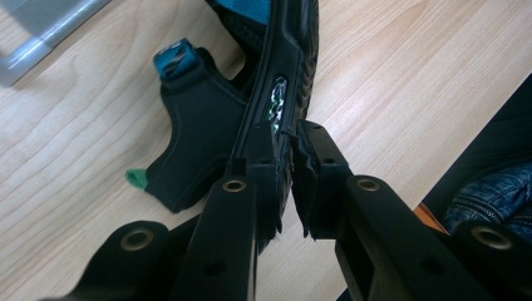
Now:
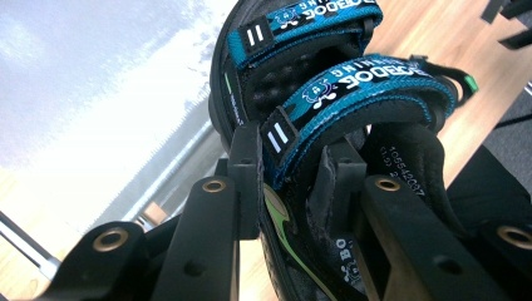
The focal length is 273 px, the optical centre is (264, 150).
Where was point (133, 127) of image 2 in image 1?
out of view
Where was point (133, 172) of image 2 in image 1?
out of view
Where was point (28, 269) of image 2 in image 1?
out of view
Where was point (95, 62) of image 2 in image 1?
out of view
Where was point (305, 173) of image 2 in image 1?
moved
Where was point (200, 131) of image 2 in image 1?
out of view
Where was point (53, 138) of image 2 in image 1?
out of view
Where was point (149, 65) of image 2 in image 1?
out of view
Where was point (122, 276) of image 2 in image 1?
on the gripper
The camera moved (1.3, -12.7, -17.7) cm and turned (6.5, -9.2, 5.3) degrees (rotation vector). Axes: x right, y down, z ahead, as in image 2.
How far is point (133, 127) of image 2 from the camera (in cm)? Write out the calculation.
Same point in image 1: out of view, so can't triangulate
Estimated depth ~ 38.0 cm
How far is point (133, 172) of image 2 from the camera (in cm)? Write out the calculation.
Same point in image 1: out of view, so can't triangulate
Estimated depth ~ 37.4 cm
